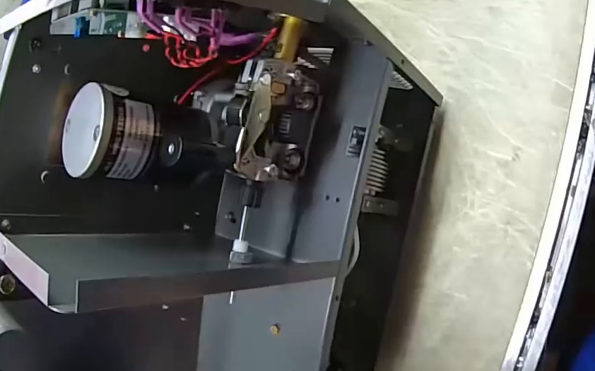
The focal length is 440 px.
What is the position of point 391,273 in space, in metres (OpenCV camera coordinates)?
(0.108, 0.101, 0.488)

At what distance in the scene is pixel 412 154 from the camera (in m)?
0.49

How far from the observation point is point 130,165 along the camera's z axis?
0.27 m

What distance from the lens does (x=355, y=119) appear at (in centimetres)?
35.8

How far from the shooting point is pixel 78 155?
25.9cm

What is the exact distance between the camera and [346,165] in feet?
1.18

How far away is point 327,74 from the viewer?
0.38m

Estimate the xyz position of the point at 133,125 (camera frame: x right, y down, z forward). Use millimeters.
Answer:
(-105, -40, 263)

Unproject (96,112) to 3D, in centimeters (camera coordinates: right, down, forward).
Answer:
(-12.7, -4.8, 25.0)

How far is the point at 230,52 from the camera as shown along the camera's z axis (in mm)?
393

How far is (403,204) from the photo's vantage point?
1.615 feet

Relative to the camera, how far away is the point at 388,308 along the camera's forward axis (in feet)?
1.59
